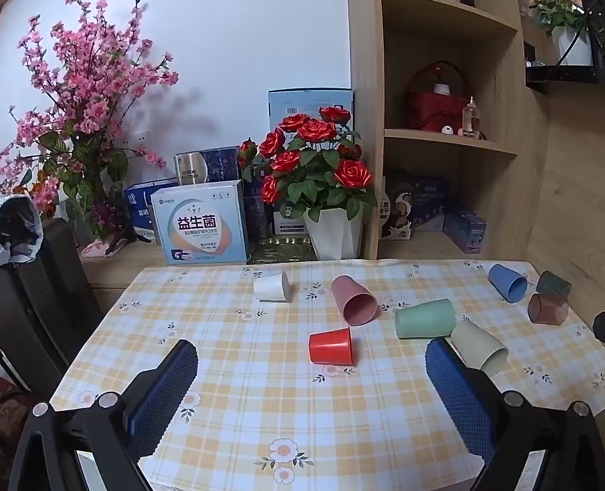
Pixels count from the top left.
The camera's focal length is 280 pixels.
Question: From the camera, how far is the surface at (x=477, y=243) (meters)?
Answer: 0.820 meters

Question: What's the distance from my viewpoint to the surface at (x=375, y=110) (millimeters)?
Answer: 580 millimeters

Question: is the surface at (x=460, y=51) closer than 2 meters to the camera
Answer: yes

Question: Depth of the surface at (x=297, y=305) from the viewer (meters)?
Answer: 0.600 meters

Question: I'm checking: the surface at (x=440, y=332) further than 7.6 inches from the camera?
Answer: yes

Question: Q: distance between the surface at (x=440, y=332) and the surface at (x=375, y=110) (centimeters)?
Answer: 49.1 centimeters

